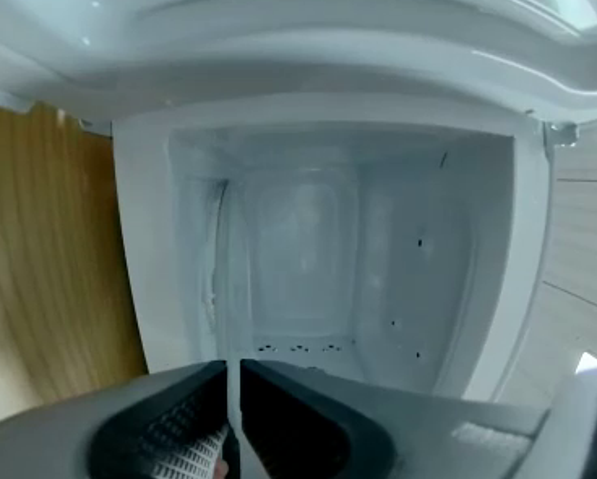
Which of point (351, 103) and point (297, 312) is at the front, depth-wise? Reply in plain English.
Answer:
From the camera's viewpoint, the closer of point (351, 103) and point (297, 312) is point (351, 103).
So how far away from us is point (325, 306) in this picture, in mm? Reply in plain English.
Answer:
Point (325, 306) is at a depth of 322 mm.
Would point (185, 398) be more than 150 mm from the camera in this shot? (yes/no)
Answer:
no
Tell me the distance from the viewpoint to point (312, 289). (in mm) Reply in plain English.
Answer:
Seen from the camera, point (312, 289) lies at a depth of 319 mm.
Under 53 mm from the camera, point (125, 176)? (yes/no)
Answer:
no
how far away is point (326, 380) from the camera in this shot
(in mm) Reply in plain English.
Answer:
Measured from the camera, point (326, 380) is 84 mm away.
